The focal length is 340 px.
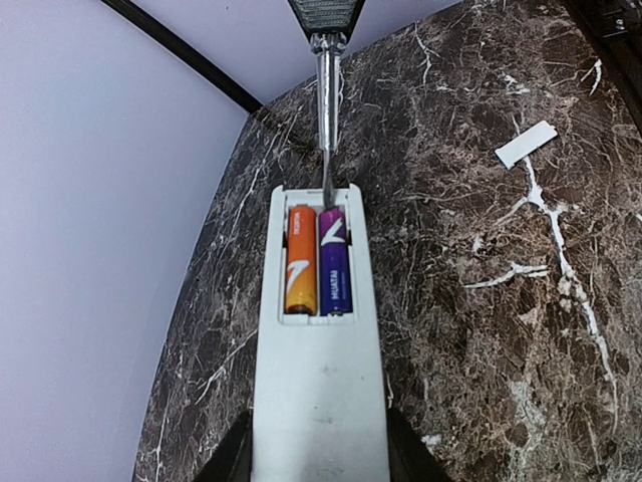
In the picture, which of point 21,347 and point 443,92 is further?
point 21,347

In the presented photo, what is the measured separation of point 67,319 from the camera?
0.483 meters

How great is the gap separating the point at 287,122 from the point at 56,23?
57.6cm

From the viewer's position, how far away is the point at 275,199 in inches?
5.31

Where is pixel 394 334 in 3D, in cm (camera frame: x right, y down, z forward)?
(7.1, 8.0, 28.6)

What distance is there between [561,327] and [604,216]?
0.093 m

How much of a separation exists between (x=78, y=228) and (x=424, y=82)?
2.016 feet

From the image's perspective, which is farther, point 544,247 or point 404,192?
point 404,192

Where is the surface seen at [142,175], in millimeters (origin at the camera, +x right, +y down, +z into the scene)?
(-346, -136, 635)

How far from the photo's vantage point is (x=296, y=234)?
121 mm

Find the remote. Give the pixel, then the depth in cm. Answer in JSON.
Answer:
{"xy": [319, 392], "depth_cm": 8.4}

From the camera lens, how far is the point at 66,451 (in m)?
0.418

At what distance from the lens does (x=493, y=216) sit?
0.883ft

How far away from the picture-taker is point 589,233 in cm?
20.1

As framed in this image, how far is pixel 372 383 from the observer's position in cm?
8.5

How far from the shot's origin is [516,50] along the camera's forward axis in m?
0.322

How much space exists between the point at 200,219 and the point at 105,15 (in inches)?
21.78

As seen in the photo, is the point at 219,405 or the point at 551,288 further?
the point at 219,405
